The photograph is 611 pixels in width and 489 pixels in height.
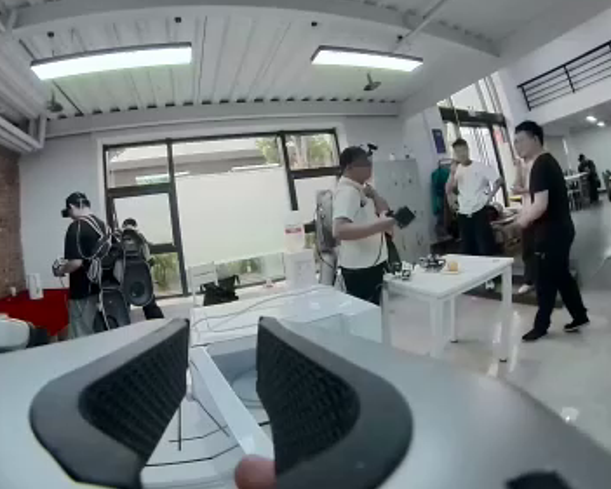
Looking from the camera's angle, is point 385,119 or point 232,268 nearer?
point 232,268

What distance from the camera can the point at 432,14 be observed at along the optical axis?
1.751m

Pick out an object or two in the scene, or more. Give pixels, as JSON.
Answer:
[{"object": "microwave", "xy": [270, 317]}]

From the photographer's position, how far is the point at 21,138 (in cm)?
156.9

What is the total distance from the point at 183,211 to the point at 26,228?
2152mm

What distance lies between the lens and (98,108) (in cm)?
221.5

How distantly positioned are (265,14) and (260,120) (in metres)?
1.999

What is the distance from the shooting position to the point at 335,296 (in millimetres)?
783

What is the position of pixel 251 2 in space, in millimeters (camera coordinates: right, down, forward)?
(-256, -1593, 1279)

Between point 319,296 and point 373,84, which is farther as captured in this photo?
point 373,84

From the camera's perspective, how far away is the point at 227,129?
3247 millimetres

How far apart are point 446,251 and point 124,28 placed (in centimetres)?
516.4

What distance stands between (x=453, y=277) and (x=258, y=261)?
265.1cm

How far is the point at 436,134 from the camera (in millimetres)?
4508

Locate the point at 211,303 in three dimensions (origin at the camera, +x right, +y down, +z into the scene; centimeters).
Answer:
(-103.0, 70.2, 287.1)

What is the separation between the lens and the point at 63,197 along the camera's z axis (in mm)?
2331

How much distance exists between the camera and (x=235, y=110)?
120.94 inches

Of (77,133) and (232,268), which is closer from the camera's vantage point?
(77,133)
